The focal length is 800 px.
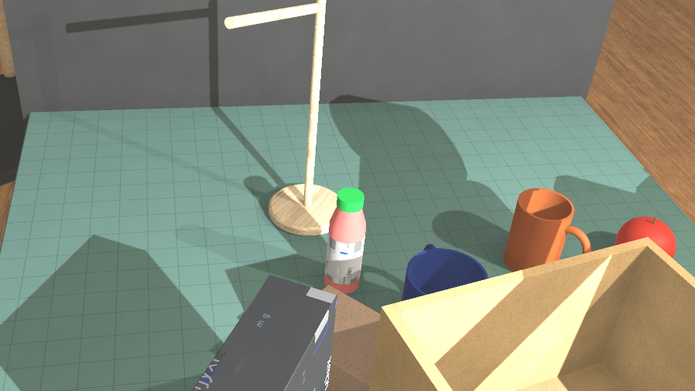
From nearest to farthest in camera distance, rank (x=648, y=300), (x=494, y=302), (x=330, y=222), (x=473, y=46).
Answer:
(x=494, y=302) → (x=648, y=300) → (x=330, y=222) → (x=473, y=46)

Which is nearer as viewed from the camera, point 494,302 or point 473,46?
point 494,302

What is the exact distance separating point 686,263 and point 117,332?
0.719m

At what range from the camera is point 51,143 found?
45.44 inches

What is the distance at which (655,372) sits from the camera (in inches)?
31.99

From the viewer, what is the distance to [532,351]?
81.4 centimetres

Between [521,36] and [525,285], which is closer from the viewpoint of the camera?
[525,285]

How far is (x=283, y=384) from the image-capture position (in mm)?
559

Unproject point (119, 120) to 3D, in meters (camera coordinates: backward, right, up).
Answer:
(-1.219, -0.346, 0.114)

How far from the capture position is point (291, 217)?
3.399 ft

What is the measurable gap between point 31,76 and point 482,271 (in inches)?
28.99

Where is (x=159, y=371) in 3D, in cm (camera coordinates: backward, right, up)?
(-82.9, -19.4, -18.2)

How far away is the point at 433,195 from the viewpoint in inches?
44.41

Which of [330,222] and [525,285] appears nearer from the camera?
[525,285]

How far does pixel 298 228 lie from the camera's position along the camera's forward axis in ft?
3.353

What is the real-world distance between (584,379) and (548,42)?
65.6 centimetres

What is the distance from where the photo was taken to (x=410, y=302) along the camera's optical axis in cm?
69.7

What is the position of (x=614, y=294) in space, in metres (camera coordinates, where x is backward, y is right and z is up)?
(-0.818, 0.273, -0.101)

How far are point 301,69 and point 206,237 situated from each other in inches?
14.73

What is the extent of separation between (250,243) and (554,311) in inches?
15.65

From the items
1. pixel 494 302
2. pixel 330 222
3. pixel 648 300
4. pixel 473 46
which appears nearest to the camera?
pixel 494 302

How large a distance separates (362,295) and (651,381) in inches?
12.89

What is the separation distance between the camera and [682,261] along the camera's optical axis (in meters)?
1.053
